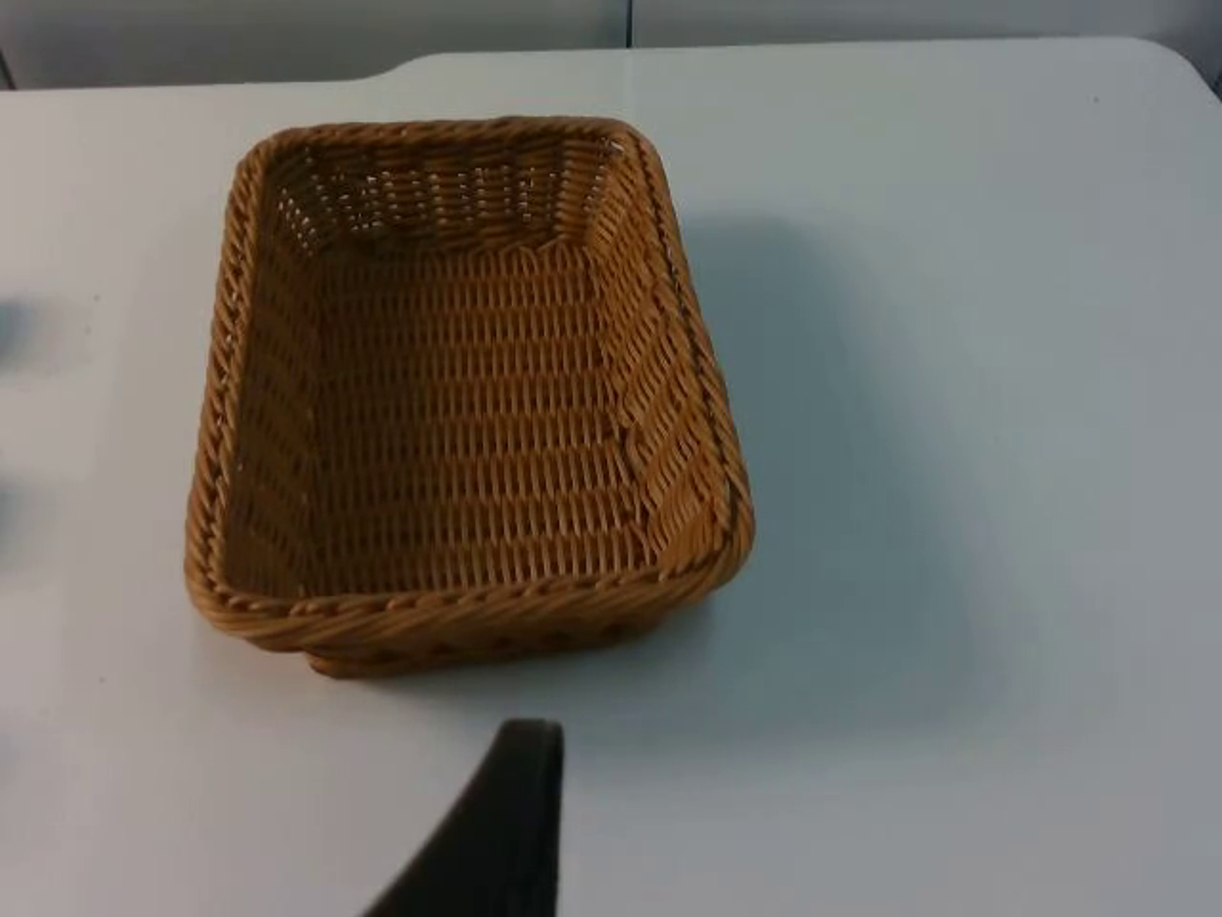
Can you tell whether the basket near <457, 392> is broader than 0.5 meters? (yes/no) No
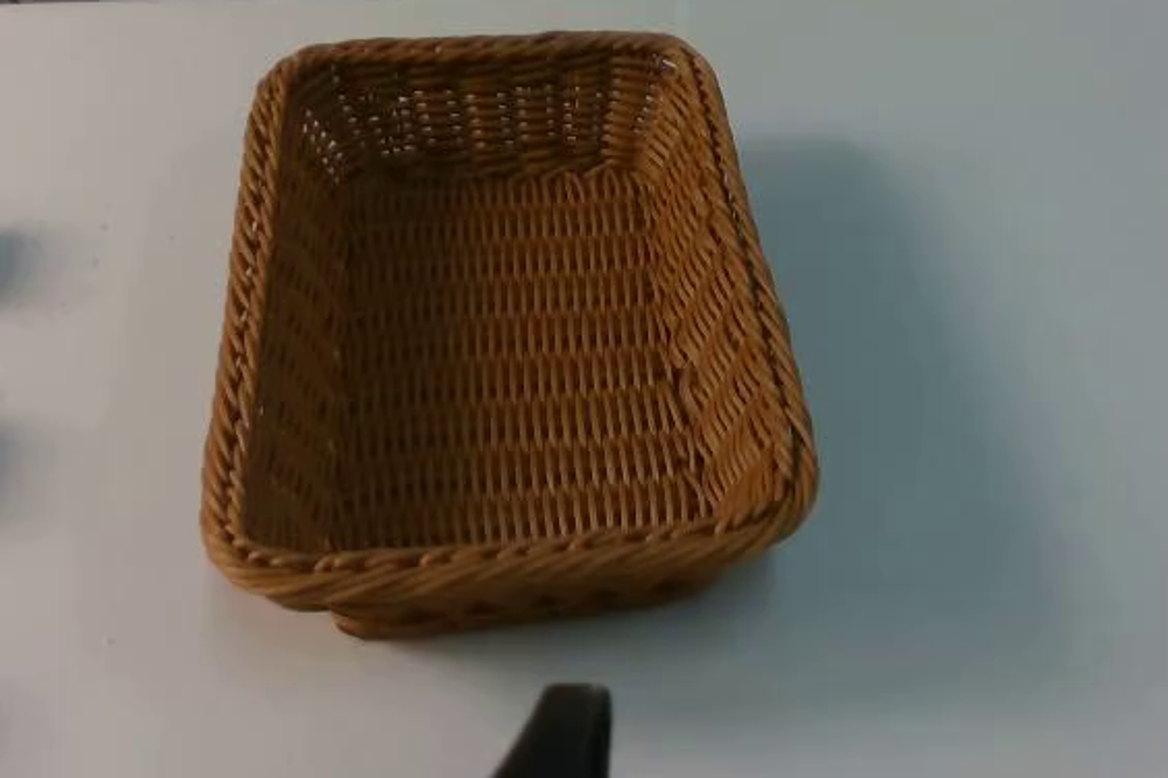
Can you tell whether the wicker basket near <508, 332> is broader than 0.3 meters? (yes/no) No
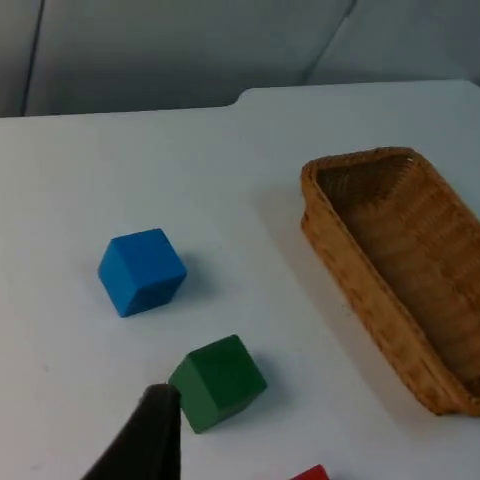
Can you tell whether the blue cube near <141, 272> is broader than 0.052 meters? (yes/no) Yes
